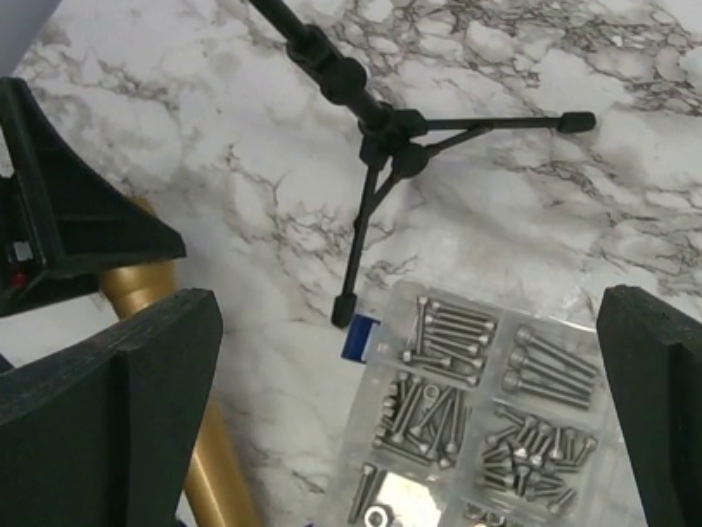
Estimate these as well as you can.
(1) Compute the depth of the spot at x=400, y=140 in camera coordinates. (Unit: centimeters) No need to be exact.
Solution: 38
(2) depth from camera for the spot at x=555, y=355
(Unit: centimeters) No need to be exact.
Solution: 37
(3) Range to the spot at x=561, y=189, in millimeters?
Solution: 395
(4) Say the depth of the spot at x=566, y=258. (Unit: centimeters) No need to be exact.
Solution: 39
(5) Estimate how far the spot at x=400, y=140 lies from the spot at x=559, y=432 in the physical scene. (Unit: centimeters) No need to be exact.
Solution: 18
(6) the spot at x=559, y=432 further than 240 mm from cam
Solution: yes
